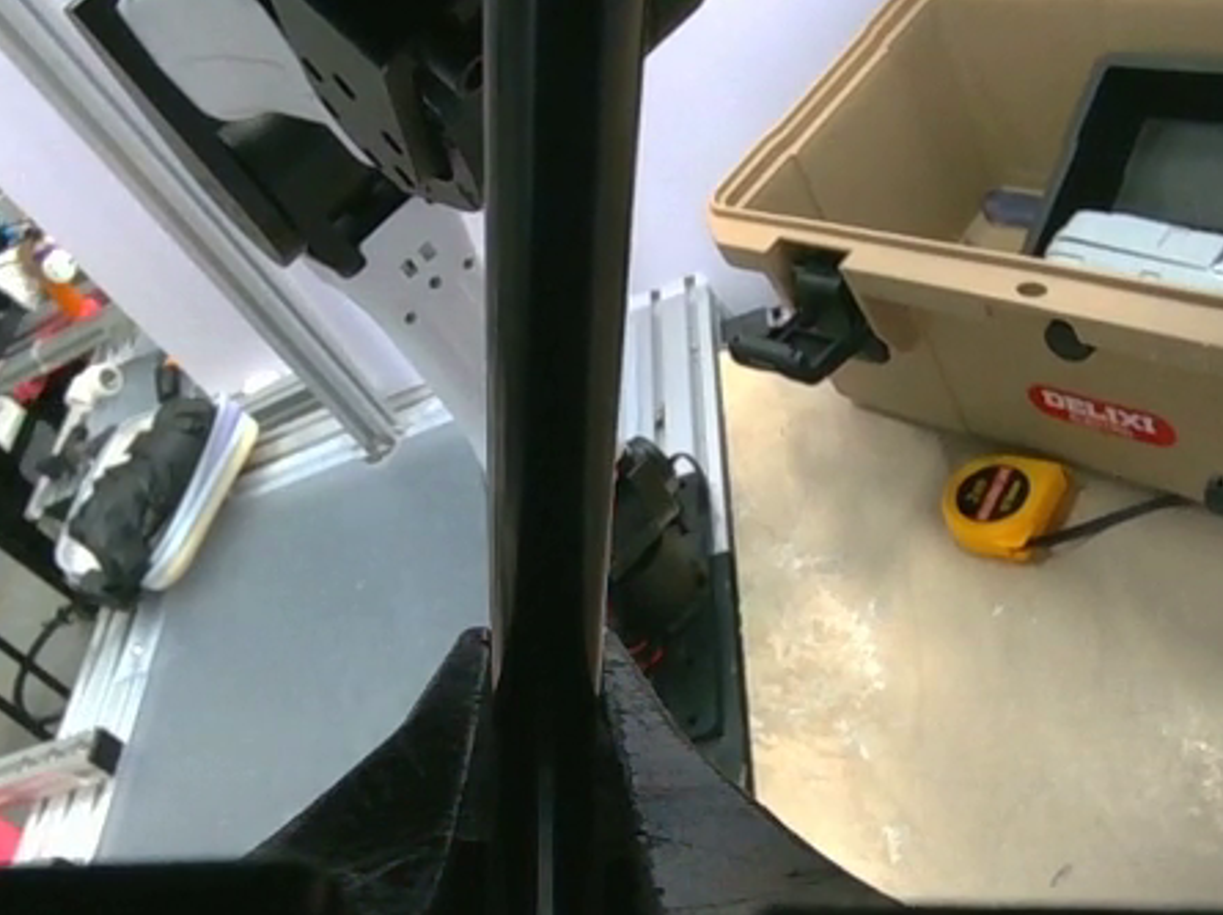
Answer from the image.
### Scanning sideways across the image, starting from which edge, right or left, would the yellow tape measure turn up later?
left

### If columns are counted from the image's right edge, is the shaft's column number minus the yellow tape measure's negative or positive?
positive

